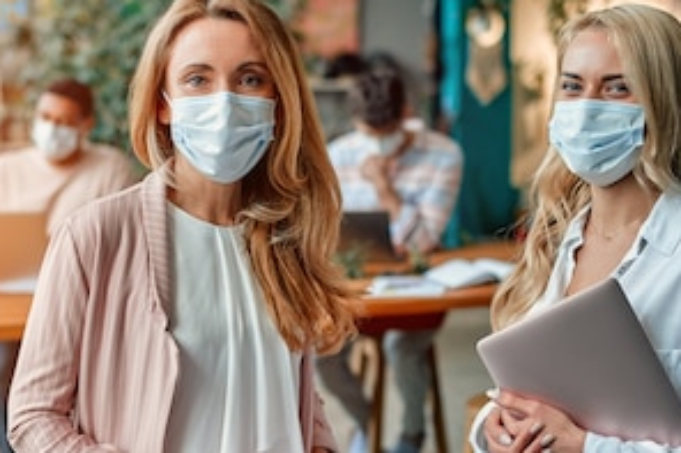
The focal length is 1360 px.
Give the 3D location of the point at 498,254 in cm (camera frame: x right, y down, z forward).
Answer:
(59, 10, 513)

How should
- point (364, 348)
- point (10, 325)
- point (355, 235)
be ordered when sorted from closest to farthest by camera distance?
1. point (10, 325)
2. point (355, 235)
3. point (364, 348)

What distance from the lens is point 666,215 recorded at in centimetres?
180

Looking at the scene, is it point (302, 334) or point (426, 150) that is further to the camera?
point (426, 150)

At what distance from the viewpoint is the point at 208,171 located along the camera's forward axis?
181 cm

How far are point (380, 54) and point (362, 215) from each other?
652cm

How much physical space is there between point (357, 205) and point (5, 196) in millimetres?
1343

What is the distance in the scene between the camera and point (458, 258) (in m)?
4.90

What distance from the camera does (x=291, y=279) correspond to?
183 cm

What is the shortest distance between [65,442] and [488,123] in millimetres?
9402

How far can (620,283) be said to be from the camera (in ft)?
5.73

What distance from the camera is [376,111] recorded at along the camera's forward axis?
529 centimetres

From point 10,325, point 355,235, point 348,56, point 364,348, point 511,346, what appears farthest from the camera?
point 348,56

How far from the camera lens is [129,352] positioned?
1.72 m

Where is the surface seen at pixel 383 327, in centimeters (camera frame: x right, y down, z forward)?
(14, 33, 441)

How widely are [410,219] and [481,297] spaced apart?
3.82 feet

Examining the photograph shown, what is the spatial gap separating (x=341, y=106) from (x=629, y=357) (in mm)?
9157

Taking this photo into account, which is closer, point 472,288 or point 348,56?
point 472,288

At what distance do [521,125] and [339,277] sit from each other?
9.46 m

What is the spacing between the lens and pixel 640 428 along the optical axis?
5.66ft

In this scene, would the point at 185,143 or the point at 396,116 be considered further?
the point at 396,116

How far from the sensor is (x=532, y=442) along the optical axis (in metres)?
1.74

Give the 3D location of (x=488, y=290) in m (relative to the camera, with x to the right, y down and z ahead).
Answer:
(0.46, 0.20, 4.28)
